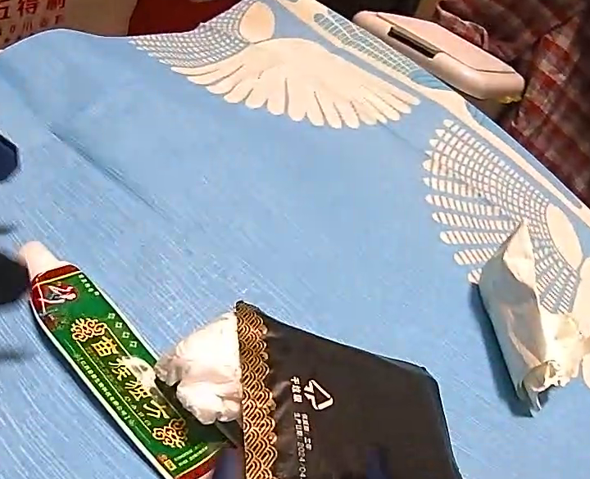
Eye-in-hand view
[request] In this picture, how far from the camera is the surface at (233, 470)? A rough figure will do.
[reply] Approximately 4 inches.
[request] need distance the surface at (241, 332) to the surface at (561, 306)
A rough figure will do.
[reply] Approximately 8 inches.
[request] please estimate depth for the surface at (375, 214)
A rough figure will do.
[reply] Approximately 11 inches.
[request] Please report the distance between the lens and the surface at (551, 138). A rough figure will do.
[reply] Approximately 26 inches.
